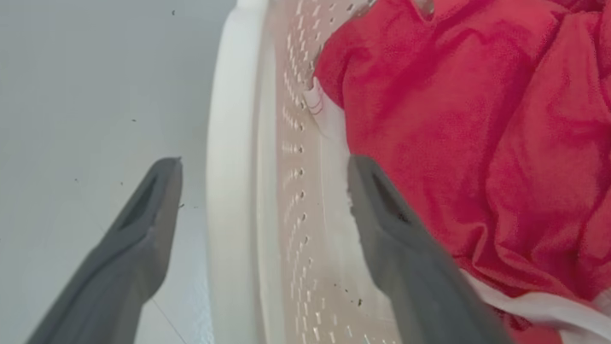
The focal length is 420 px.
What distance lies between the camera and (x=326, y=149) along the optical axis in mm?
219

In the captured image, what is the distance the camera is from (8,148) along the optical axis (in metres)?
0.230

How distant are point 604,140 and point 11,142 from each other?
0.303 metres

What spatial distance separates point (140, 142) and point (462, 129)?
17.4 centimetres

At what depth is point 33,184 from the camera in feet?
0.763

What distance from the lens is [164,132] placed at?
235 millimetres

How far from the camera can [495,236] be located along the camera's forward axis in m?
0.203

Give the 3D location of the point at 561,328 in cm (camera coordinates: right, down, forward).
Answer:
(9.5, 5.8, 16.7)

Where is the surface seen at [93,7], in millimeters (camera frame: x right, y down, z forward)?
(-124, -96, 227)

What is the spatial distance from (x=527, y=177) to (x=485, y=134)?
0.027 meters

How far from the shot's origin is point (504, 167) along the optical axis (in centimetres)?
20.4

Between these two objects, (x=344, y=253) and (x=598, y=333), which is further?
(x=344, y=253)

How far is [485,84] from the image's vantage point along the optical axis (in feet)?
0.684

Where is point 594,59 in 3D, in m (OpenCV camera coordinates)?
(0.126, -0.050, 0.188)

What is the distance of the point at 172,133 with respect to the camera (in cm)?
23.5

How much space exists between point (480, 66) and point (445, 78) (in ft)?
0.059

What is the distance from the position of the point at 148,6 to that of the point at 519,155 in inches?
8.28

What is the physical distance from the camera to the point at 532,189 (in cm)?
19.8

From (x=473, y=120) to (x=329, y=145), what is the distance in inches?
2.79

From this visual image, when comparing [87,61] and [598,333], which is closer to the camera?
[598,333]
